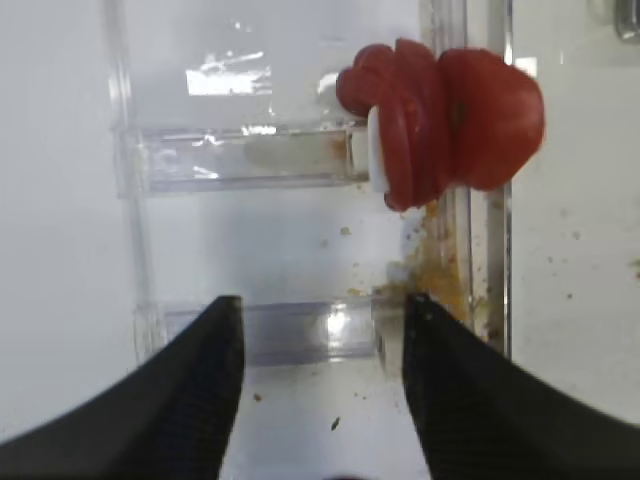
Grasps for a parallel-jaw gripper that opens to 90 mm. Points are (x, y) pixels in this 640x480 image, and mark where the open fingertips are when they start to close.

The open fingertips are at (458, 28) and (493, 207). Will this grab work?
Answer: Yes

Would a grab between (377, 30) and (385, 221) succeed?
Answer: Yes

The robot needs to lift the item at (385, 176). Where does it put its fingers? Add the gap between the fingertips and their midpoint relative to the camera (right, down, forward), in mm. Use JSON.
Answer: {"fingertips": [[335, 181], [465, 36]], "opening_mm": 90, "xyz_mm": [37, -50, 233]}

